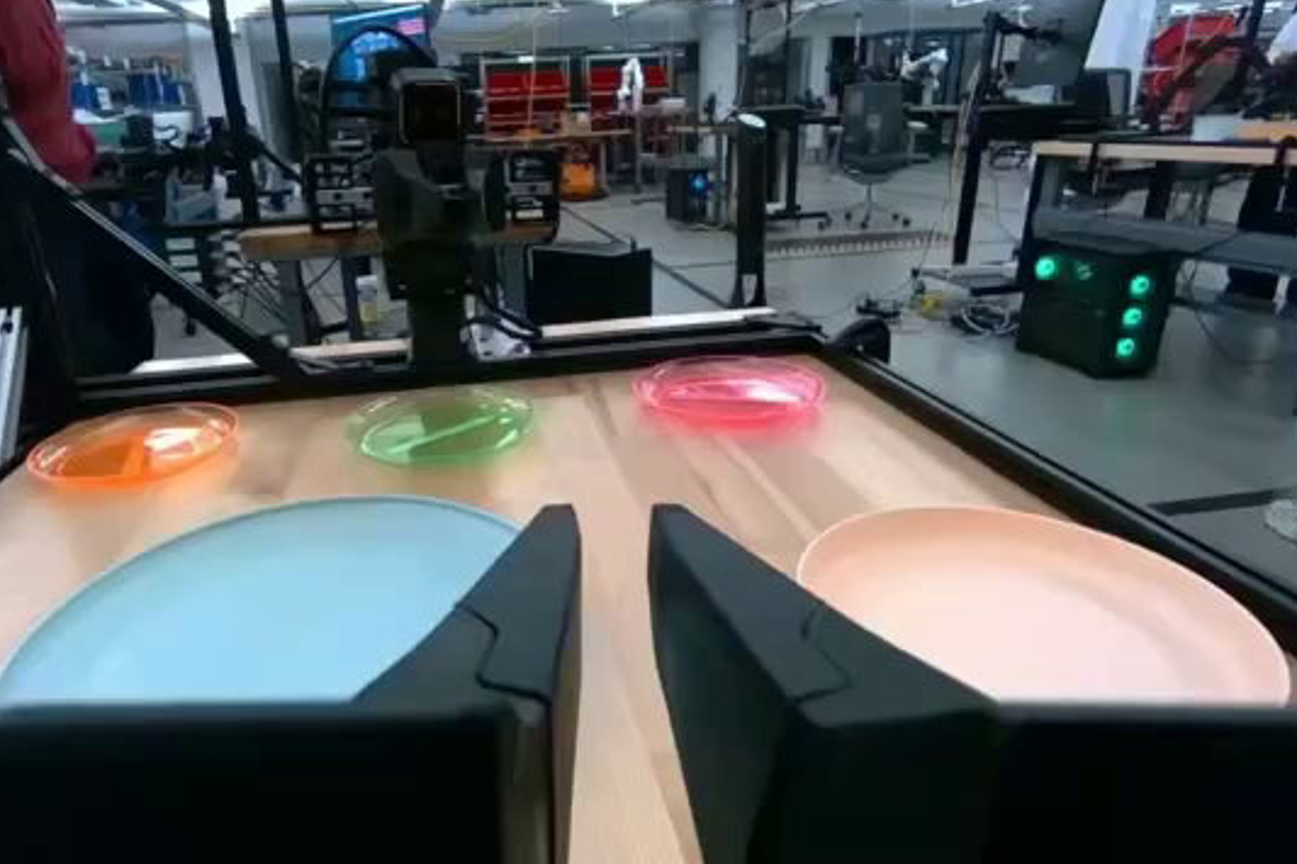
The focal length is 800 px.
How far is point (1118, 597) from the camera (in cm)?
38.9
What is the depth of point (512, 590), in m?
0.080
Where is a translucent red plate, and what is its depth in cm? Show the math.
Position in the image: (714, 390)
Endpoints: (636, 391), (823, 391)
Size in the image = 823 - 636 = 187 px
Actual size ~ 15.2 cm
Depth = focal length * actual size / size in the image = 800 * 15.2 / 187 = 65.0 cm
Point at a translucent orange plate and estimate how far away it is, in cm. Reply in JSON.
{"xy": [139, 446], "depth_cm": 63.1}
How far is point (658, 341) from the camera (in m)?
0.783
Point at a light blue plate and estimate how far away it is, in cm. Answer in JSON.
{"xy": [271, 609], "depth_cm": 40.0}
